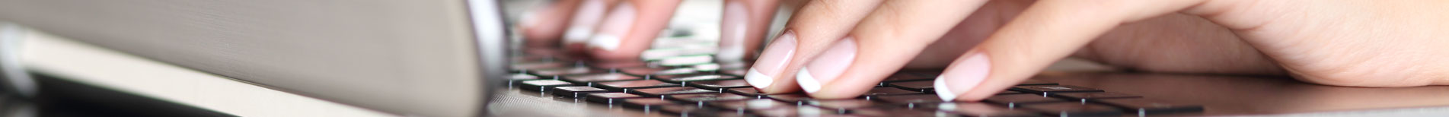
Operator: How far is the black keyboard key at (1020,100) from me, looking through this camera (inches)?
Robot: 11.6 in from the camera.
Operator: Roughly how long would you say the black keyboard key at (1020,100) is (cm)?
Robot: Roughly 1.5 cm at its longest.
